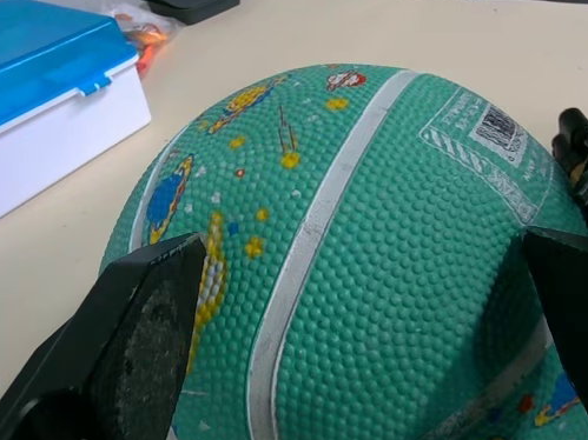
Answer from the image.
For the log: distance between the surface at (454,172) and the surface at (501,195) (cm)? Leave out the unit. 1.3
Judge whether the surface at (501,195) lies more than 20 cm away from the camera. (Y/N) N
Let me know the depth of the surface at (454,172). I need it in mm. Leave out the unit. 105
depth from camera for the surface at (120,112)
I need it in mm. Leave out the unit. 408
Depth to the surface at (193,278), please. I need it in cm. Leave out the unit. 9.4
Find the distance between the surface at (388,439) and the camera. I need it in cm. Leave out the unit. 8.7
